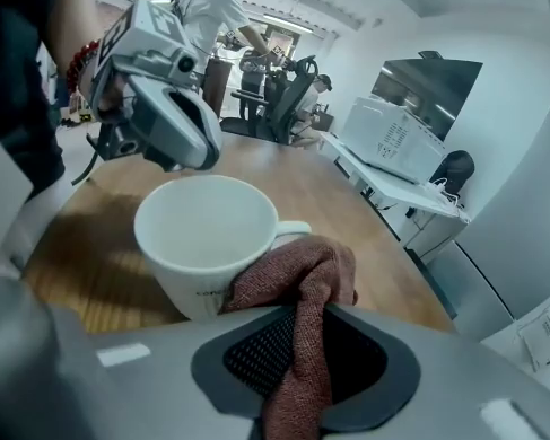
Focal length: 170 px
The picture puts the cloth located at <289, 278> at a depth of 0.101 metres.
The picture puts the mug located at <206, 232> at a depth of 0.145 metres.
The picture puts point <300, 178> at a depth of 0.395 metres.
